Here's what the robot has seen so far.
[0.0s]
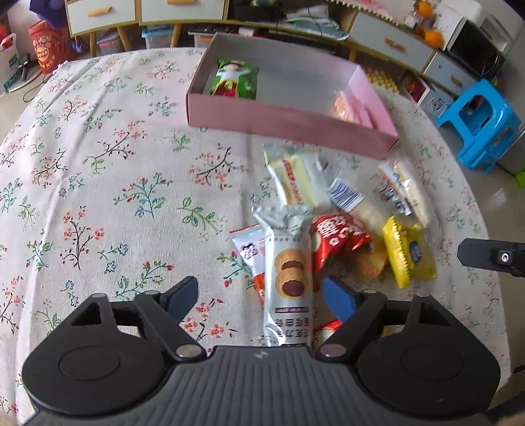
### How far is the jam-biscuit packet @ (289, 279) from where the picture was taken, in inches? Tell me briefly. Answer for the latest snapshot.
Depth: 5.9 inches.

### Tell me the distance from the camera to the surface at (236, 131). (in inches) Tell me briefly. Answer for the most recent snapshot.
Maybe 10.0 inches.

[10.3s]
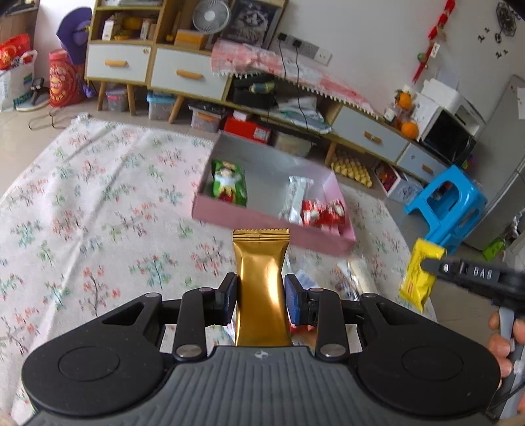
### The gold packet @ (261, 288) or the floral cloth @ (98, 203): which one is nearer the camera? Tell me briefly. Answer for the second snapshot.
The gold packet, I think.

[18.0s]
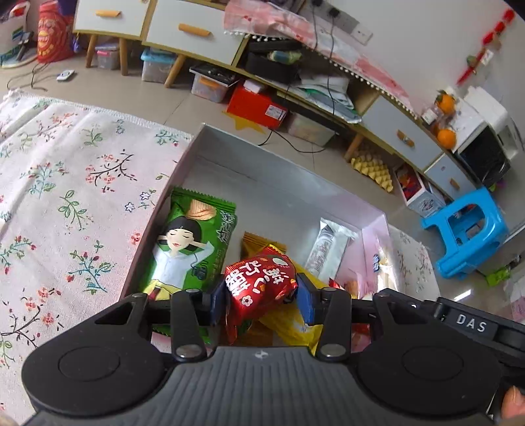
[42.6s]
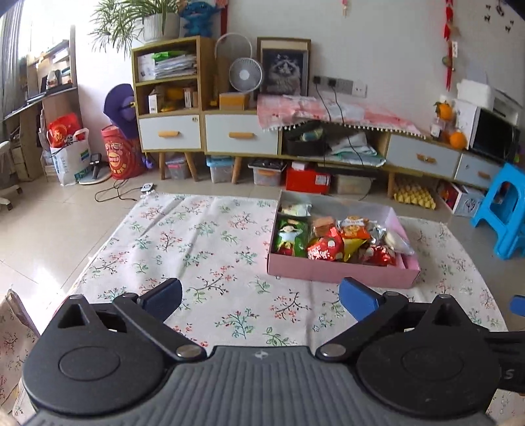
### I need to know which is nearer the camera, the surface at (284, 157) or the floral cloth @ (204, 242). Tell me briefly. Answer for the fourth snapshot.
The floral cloth @ (204, 242) is nearer the lens.

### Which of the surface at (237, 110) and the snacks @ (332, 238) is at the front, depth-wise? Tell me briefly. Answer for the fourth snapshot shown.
Closer: the snacks @ (332, 238)

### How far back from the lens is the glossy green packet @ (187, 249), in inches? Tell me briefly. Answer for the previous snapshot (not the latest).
Maybe 5.8 inches.

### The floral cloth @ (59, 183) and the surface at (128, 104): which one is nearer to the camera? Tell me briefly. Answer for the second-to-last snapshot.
The floral cloth @ (59, 183), by the look of it.

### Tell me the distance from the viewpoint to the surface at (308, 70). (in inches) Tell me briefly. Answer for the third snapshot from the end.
It's about 37.9 inches away.

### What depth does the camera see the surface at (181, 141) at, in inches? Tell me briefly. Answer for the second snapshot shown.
I'd say 17.4 inches.

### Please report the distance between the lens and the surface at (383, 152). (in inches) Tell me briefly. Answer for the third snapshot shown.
The surface at (383, 152) sits about 48.8 inches away.

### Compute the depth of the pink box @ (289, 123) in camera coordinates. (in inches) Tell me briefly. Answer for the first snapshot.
Maybe 9.6 inches.

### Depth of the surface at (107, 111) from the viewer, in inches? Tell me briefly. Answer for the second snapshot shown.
It's about 39.5 inches away.

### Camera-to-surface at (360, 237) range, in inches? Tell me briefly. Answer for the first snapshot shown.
About 6.9 inches.

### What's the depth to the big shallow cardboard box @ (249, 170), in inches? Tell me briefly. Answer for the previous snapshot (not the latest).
It's 10.3 inches away.

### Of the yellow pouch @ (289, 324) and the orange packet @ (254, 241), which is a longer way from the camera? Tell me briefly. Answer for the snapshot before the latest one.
The more distant is the orange packet.

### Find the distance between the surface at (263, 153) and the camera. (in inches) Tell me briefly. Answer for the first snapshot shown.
It's about 9.7 inches away.

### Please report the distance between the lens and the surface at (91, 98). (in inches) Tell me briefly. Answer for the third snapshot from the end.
39.5 inches.

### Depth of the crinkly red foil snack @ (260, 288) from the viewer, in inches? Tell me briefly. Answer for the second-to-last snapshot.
Its depth is about 4.9 inches.

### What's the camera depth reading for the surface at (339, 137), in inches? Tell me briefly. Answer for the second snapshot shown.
Maybe 44.8 inches.

